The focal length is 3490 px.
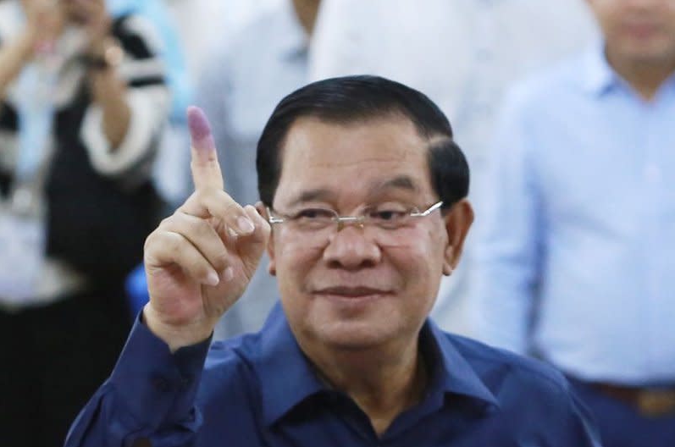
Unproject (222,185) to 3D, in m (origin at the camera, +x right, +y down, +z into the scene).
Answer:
(-0.16, -0.05, 4.95)

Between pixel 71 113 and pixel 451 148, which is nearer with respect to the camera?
pixel 451 148

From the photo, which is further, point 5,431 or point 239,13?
point 239,13

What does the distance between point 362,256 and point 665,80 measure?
3034mm

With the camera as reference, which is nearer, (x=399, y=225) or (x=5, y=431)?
(x=399, y=225)

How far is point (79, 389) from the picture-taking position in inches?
366

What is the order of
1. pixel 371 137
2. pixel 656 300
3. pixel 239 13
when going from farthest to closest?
1. pixel 239 13
2. pixel 656 300
3. pixel 371 137

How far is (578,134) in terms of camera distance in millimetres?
8383

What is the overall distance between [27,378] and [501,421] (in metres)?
3.71

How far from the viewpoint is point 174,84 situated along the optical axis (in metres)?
9.72

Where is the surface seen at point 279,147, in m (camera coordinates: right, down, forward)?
(-0.09, -0.12, 5.63)

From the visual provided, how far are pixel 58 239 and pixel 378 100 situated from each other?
3.50 meters

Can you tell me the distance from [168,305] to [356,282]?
59 cm

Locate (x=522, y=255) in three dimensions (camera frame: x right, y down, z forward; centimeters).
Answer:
(45, 8, 852)

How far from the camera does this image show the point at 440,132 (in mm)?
5766

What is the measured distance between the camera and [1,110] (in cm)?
895

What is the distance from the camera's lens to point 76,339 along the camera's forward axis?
9.27 metres

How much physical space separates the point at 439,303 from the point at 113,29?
140cm

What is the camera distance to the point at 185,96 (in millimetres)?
9828

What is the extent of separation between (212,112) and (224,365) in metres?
3.40

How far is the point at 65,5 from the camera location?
876cm

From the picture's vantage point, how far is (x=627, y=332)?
318 inches

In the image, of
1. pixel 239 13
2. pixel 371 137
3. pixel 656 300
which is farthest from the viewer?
pixel 239 13
